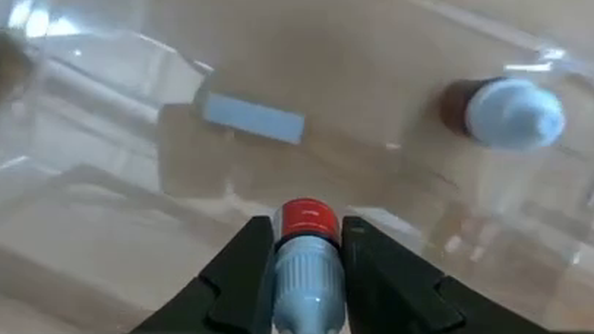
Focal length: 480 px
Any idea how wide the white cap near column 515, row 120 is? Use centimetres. 1.6
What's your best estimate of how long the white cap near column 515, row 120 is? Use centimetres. 2.3
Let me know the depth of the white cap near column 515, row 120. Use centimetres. 11.0
